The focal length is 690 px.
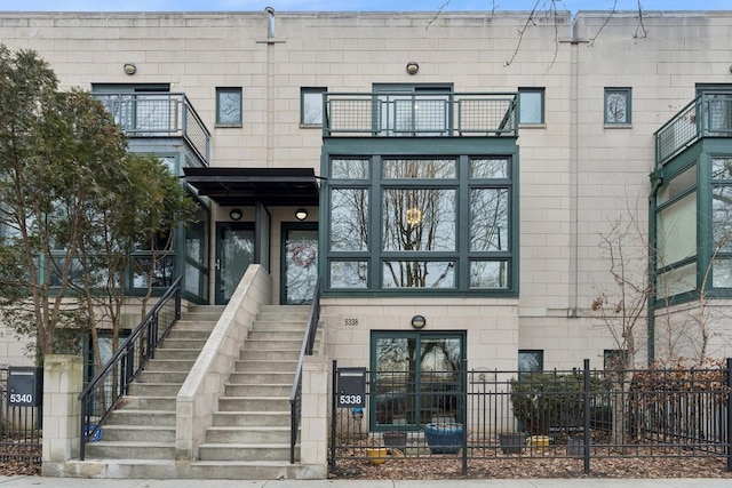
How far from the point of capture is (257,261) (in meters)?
14.5

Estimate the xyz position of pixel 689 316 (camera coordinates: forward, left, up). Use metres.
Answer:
(13.95, -6.52, -1.45)

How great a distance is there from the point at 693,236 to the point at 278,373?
29.3 ft

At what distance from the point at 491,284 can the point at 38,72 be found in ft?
29.1

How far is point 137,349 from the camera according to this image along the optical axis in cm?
1242

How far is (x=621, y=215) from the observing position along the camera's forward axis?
15992 millimetres

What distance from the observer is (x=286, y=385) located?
36.2 ft

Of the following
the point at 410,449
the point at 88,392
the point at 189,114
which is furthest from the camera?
the point at 189,114

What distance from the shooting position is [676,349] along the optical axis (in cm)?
1445

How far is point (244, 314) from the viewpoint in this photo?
12.4 meters

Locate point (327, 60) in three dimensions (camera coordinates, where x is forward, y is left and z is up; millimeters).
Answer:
(16422, 910, 4374)

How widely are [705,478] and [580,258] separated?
7003 mm

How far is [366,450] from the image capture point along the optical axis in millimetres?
10359

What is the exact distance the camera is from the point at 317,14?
16.4m

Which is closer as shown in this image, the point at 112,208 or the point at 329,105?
the point at 112,208

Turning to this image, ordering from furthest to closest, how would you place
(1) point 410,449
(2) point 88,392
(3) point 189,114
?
(3) point 189,114 > (1) point 410,449 > (2) point 88,392

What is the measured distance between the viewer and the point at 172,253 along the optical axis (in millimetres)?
13969

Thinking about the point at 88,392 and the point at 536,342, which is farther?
the point at 536,342

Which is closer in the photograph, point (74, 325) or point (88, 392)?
point (88, 392)

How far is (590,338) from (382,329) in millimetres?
5163

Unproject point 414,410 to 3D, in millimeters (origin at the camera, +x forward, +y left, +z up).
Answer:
(13367, -940, -3229)

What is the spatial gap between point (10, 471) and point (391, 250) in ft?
24.8

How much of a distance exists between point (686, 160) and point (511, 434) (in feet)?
23.8
